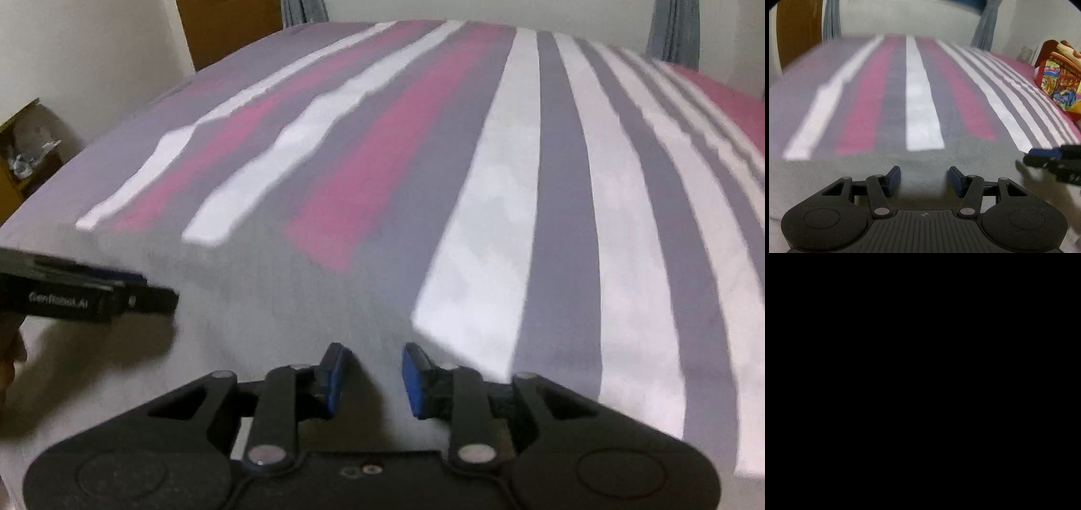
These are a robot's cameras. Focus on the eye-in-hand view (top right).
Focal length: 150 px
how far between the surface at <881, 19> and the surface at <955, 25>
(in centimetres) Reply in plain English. The surface at <955, 25> lies at a distance from the surface at <881, 19> of about 88.6 cm.
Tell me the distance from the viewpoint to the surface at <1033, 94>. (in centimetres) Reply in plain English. Relative to the camera, the surface at <1033, 94> sits at a depth of 48.5 cm.
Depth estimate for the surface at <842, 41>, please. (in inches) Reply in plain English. The distance from the camera to the surface at <842, 41> is 26.2 in.
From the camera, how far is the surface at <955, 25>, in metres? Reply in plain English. In this image, the depth of the surface at <955, 25> is roughly 1.388 m.
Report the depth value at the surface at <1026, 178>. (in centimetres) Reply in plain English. From where the picture was taken, the surface at <1026, 178> is about 17.6 cm away.
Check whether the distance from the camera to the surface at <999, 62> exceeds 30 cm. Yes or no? yes
